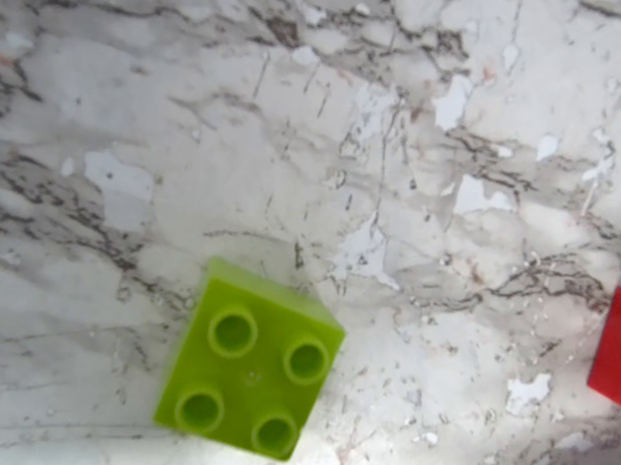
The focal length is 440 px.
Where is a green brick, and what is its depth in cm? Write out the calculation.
Position in the image: (252, 363)
Opposite edges: (182, 338), (318, 392)
Span in pixels = sqrt((318 - 182)^2 + (392 - 338)^2) = 146 px
Real span: about 3.0 cm
Distance from the camera = focal length * real span / span in pixels = 440 * 3.0 / 146 = 9.0 cm
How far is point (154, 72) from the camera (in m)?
0.094
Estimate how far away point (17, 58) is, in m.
0.088
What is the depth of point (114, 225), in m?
0.098
